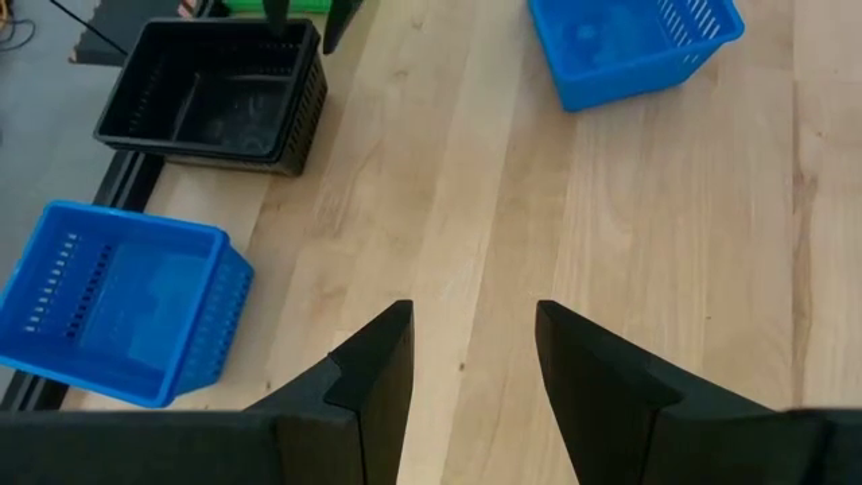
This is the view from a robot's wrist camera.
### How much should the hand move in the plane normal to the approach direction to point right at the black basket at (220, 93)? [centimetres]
left: 20.4 centimetres, up: 5.2 centimetres

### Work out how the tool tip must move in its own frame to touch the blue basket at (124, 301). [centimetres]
left: 25.7 centimetres, down: 10.2 centimetres, forward: 21.1 centimetres

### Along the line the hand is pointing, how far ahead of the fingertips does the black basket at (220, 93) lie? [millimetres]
316 millimetres

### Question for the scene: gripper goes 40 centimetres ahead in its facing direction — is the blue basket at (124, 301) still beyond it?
nope

